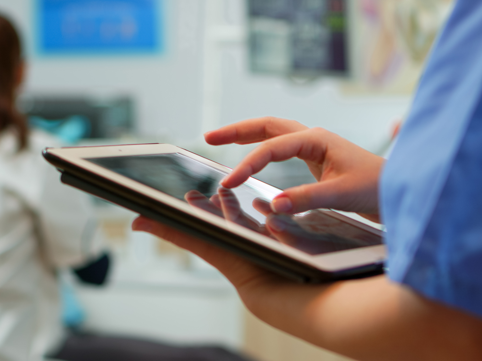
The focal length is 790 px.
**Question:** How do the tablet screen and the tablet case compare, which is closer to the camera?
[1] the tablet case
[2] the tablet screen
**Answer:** 1

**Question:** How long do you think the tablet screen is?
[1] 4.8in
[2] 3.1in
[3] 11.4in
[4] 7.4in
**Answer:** 4

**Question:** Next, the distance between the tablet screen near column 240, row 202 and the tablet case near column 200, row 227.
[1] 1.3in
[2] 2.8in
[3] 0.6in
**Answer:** 2

